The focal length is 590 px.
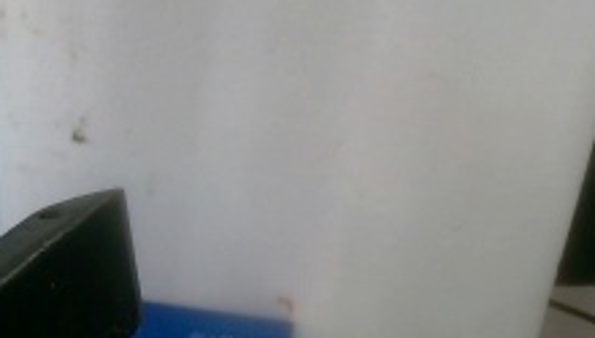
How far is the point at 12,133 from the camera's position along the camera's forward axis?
1.006ft

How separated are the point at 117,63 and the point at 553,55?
21.0cm

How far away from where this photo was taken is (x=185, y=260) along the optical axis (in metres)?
0.320

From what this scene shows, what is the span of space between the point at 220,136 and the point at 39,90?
8.8cm

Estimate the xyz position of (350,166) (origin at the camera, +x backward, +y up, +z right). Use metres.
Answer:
(-0.299, 0.001, 0.028)

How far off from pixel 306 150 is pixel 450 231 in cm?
8.7

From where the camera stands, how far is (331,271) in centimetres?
31.6

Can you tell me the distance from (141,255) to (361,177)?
123mm

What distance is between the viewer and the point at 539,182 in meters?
0.294

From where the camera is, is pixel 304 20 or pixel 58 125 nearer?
pixel 304 20

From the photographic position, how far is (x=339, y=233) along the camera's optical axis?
0.310m

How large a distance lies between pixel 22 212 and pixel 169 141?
8.6 centimetres

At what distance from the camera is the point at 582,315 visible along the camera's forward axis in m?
0.969

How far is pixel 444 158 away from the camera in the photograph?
0.965 ft

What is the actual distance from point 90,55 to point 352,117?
128 millimetres

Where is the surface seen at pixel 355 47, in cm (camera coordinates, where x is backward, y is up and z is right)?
(-28.2, 5.8, 2.9)

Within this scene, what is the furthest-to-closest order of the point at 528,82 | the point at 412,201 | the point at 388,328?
the point at 388,328 > the point at 412,201 > the point at 528,82

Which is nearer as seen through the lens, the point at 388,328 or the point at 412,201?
the point at 412,201

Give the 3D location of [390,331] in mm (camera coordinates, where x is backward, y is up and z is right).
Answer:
(-324, -91, 53)

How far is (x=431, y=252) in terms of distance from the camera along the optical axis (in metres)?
0.309

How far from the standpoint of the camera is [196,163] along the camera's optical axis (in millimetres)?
304

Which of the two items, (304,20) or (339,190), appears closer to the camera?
(304,20)

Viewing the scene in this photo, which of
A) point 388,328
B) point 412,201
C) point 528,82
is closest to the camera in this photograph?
point 528,82
